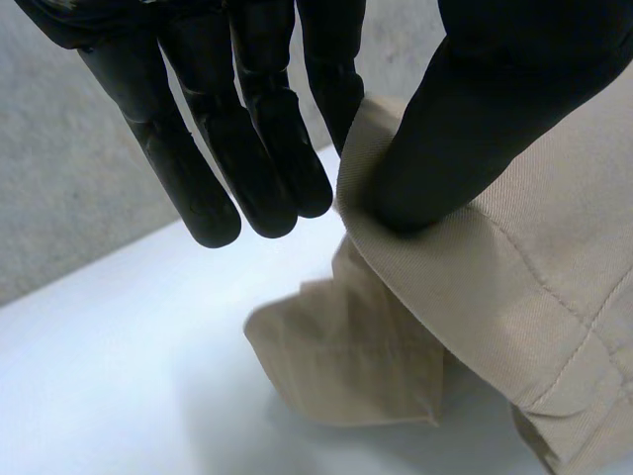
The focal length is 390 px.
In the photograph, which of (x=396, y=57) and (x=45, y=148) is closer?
(x=45, y=148)

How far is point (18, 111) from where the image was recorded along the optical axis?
0.504 m

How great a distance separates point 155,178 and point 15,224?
0.197 meters

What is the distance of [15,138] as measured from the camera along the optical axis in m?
0.510

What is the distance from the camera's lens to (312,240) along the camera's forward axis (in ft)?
1.536

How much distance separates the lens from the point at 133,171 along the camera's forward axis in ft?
1.945

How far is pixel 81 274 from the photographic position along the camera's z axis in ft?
1.864

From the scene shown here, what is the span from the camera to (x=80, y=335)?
420mm

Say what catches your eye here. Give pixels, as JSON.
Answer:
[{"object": "shorts", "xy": [495, 296]}]

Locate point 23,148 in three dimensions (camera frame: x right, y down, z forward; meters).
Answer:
(-0.396, -0.124, 0.517)

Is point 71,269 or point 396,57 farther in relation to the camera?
point 396,57

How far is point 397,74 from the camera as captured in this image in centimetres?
79.2

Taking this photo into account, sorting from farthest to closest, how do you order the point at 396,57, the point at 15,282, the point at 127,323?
1. the point at 396,57
2. the point at 15,282
3. the point at 127,323

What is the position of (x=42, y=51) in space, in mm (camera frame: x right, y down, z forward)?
(-358, -245, 500)

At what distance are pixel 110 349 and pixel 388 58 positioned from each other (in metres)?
0.703

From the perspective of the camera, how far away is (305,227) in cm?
50.2

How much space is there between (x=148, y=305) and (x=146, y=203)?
0.232 meters

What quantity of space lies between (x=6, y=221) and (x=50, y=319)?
0.548ft
